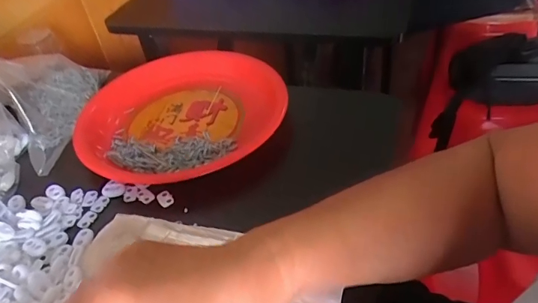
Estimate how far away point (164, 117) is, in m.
0.451
